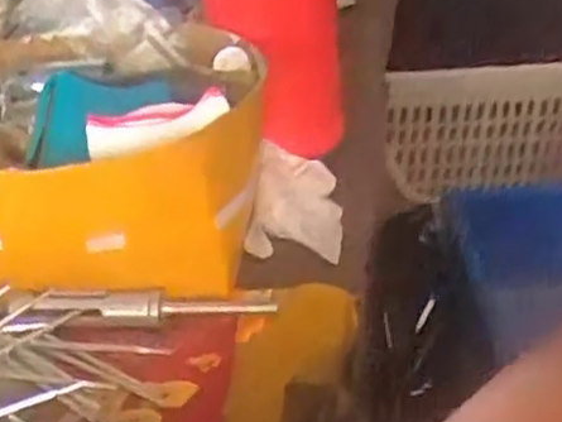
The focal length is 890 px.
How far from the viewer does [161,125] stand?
0.44 meters

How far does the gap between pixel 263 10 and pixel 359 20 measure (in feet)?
0.76

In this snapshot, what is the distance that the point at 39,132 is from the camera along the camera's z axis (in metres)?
0.48

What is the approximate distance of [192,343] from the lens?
429 millimetres

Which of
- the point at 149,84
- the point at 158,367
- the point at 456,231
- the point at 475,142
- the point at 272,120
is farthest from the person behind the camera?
the point at 475,142

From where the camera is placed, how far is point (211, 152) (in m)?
0.42

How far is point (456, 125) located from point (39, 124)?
3.190ft

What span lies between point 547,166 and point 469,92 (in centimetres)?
17.8

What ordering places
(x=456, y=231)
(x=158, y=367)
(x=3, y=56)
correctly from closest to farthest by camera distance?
(x=158, y=367), (x=3, y=56), (x=456, y=231)

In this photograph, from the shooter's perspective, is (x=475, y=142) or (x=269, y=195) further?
(x=475, y=142)

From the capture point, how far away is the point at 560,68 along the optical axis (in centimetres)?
140.6

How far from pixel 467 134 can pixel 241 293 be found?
3.179 feet

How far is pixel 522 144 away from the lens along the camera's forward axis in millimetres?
1380

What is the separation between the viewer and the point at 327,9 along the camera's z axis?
589 millimetres

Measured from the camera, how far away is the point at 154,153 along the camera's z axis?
402 mm

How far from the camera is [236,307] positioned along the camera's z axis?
444 mm

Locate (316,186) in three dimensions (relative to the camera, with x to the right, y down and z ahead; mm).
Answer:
(21, -14, 517)

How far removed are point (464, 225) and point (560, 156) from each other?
1.687ft

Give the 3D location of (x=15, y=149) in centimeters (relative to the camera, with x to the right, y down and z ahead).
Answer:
(-13.7, -3.2, 45.3)

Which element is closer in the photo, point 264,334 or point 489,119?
point 264,334

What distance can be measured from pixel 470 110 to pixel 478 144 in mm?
54

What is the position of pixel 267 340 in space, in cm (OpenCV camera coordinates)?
(-0.7, 6.4, 43.9)

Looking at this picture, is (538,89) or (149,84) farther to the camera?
(538,89)
